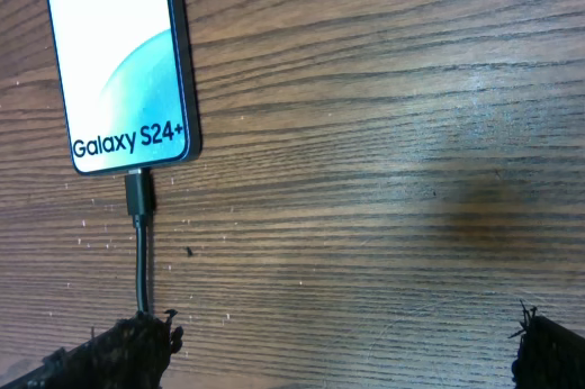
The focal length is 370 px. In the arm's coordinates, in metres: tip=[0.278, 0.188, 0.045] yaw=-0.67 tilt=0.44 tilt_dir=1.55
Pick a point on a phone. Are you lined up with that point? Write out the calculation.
Phone: pixel (122, 78)
Where the gripper would land: (385, 274)
Gap right in the image ≈ -0.125 m
Gap up in the image ≈ 0.085 m
Image right, in the arm's axes = (cos(yaw), sin(yaw)) = (cos(-0.67), sin(-0.67)) = (0.784, -0.621)
Image up, in the arm's axes = (-sin(yaw), cos(yaw)) = (0.621, 0.784)
Move = gap right × image right + gap up × image up = -0.125 × (0.784, -0.621) + 0.085 × (0.621, 0.784) = (-0.045, 0.144) m
New position = tip + move = (0.278, 0.188) + (-0.045, 0.144) = (0.233, 0.332) m
Distance to move = √((-0.045)² + 0.144²) = 0.151 m
Lined up (within 0.02 m)? 0.151 ≥ 0.02, so no
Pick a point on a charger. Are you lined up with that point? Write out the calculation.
Charger: pixel (139, 193)
Where the gripper would land: (385, 274)
Gap right in the image ≈ -0.118 m
Gap up in the image ≈ 0.031 m
Image right, in the arm's axes = (cos(yaw), sin(yaw)) = (cos(-0.67), sin(-0.67)) = (0.784, -0.621)
Image up, in the arm's axes = (-sin(yaw), cos(yaw)) = (0.621, 0.784)
Move = gap right × image right + gap up × image up = -0.118 × (0.784, -0.621) + 0.031 × (0.621, 0.784) = (-0.073, 0.098) m
New position = tip + move = (0.278, 0.188) + (-0.073, 0.098) = (0.205, 0.286) m
Distance to move = √((-0.073)² + 0.098²) = 0.122 m
Lined up (within 0.02 m)? 0.122 ≥ 0.02, so no
